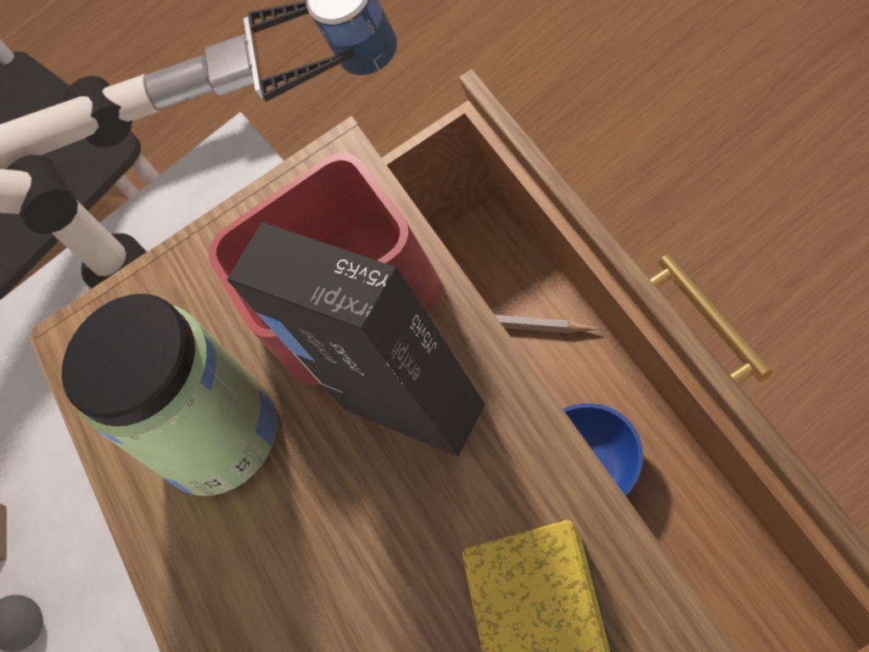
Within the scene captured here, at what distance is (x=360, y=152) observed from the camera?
0.822 m

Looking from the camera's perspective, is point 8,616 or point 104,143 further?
point 104,143

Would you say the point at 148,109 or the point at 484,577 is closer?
the point at 484,577

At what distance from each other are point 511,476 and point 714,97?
172.8 cm

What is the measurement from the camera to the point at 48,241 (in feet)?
6.442

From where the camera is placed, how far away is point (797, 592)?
2.433 ft

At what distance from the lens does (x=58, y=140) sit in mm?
1326

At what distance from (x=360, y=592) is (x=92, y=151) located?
151.3 centimetres

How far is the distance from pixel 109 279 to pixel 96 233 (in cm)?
52.5

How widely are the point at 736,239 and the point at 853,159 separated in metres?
0.253

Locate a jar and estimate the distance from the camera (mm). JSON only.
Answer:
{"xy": [169, 395], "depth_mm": 633}

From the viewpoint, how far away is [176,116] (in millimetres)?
2650

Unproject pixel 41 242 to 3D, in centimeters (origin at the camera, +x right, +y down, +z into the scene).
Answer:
(-64.7, -13.7, 195.8)

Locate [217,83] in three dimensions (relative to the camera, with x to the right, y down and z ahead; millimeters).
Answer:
(-248, -277, 1360)

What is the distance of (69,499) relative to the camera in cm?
129.8

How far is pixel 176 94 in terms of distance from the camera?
1.375 metres

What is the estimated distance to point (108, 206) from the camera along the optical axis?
2.586m

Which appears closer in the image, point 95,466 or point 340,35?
point 95,466
